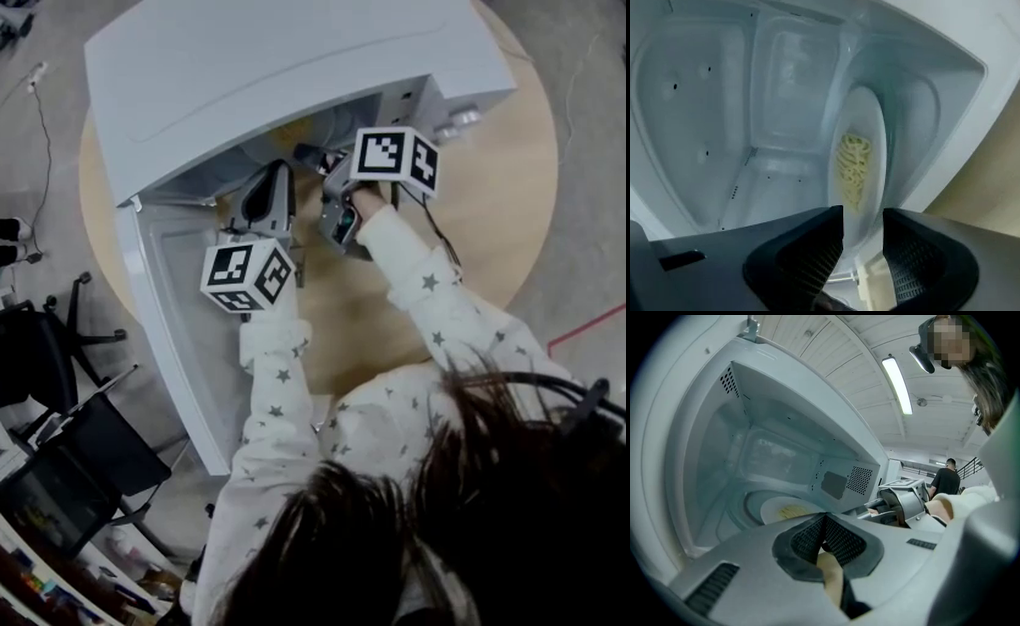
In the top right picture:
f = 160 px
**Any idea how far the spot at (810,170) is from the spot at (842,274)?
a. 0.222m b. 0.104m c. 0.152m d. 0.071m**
a

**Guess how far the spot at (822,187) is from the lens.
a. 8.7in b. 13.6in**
b

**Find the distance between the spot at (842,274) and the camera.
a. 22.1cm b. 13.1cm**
a

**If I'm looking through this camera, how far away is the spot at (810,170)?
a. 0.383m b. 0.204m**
a

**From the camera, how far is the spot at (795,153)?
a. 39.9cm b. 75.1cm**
a

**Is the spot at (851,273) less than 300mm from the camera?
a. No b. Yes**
b

